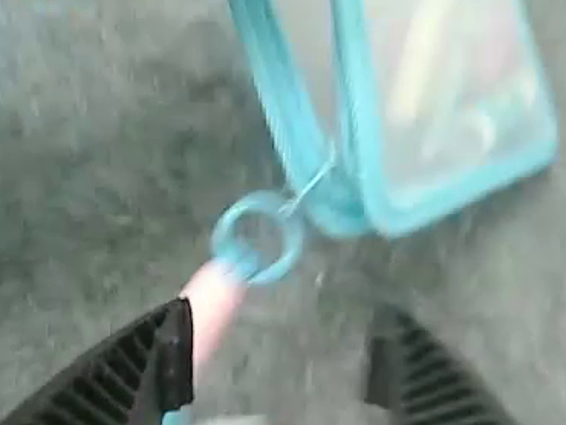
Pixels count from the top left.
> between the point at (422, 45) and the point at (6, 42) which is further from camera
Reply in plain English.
The point at (422, 45), I'd say.
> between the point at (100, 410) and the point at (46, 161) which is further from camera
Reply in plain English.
The point at (46, 161), I'd say.
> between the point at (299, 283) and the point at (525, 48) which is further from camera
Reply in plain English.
The point at (525, 48), I'd say.
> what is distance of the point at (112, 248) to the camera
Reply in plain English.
Looks like 269 millimeters.
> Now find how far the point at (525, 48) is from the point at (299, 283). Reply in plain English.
About 174 millimeters apart.
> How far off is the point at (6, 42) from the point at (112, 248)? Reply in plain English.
94 millimeters
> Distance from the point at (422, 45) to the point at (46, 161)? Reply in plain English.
~180 millimeters
